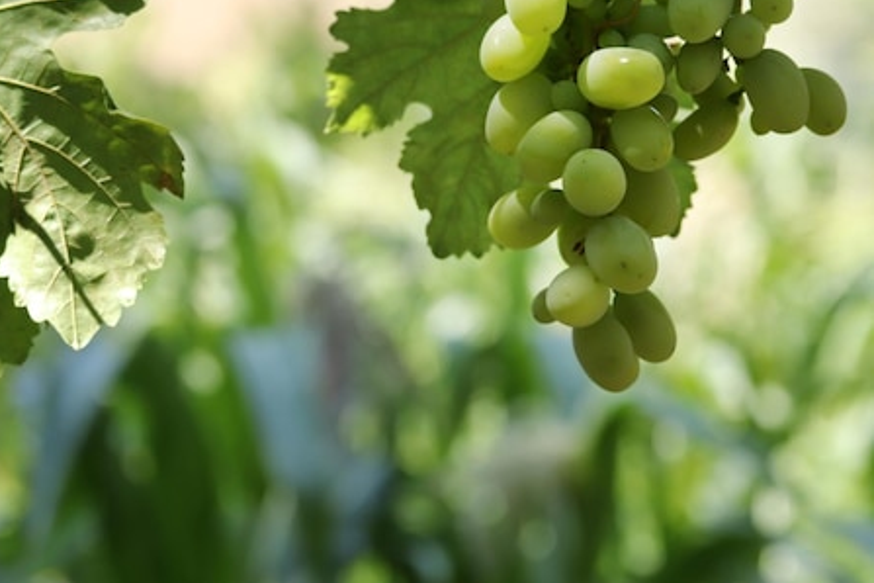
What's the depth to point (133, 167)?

Around 23.9 inches.

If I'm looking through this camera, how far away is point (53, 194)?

Around 23.9 inches.

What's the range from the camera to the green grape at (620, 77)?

Around 21.6 inches.

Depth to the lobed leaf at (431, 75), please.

Around 26.1 inches.

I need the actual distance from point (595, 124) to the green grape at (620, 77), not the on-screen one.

Around 1.1 inches.

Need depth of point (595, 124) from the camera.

Around 22.6 inches.

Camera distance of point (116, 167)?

Around 23.9 inches.

